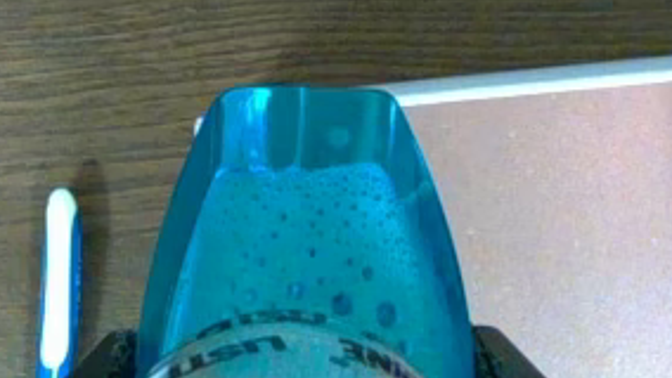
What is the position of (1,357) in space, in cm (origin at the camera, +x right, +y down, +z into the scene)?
(-9.9, 4.9, 23.0)

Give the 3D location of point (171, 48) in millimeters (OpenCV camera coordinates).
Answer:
(-48, -41, 218)

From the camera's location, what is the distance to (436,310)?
0.092m

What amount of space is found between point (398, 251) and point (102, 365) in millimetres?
35

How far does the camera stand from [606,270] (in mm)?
231

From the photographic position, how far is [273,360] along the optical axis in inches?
2.94

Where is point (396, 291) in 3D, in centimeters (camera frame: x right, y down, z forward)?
(0.7, 1.1, 9.0)

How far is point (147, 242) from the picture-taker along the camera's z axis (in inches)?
8.90

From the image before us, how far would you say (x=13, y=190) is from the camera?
0.733 ft

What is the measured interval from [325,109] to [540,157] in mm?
140

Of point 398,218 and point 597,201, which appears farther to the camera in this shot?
point 597,201

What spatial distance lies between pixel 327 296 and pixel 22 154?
0.163m

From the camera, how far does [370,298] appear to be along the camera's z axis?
0.291ft

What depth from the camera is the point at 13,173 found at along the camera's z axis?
22.3cm

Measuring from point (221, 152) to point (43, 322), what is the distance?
0.488 feet

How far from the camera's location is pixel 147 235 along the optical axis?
226 mm

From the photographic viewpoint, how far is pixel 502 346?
3.51 inches

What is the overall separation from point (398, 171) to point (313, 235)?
1.4cm

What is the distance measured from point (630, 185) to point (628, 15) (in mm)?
49
